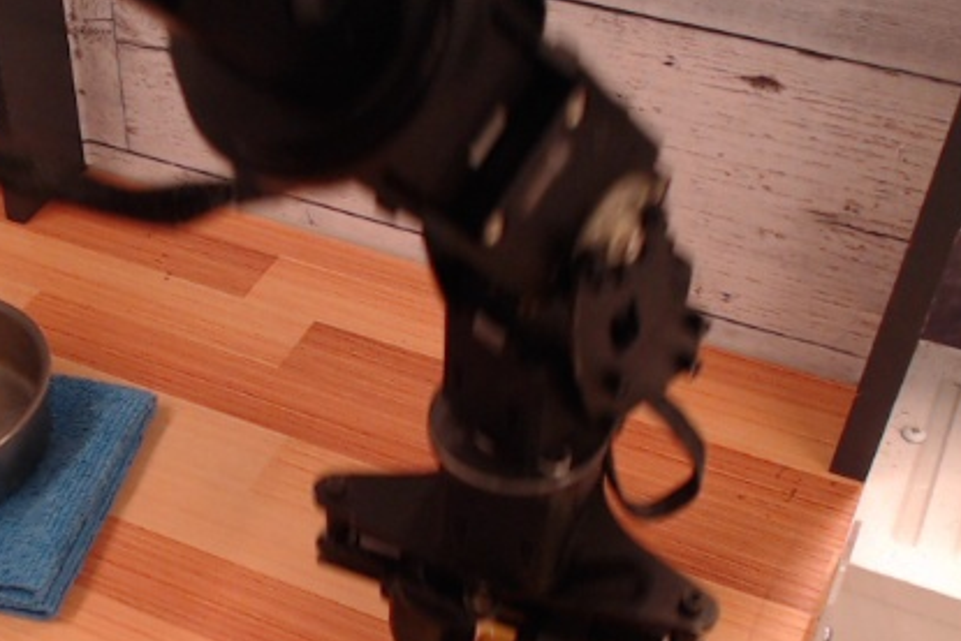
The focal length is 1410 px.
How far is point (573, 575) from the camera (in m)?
0.335
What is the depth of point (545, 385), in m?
0.280
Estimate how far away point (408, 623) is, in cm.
36.3
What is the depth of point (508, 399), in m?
0.290
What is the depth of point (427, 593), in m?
0.354
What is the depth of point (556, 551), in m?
0.329
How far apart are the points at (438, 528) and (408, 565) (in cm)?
2.4
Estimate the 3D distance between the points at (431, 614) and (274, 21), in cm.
20.7
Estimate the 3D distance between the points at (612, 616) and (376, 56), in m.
0.203
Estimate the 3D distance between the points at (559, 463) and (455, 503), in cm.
3.3
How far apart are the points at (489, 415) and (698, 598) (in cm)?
7.4
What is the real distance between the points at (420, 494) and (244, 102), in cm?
17.8
